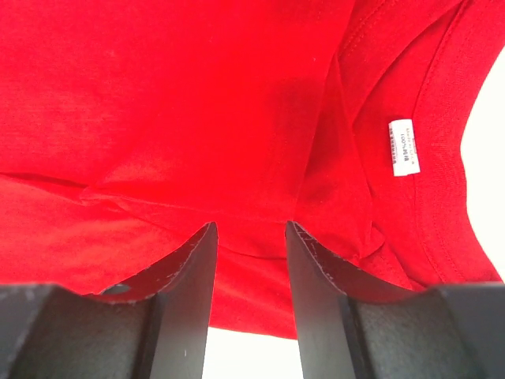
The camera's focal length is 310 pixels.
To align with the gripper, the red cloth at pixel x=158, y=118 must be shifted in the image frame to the right.
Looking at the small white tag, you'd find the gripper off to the left in this shot.
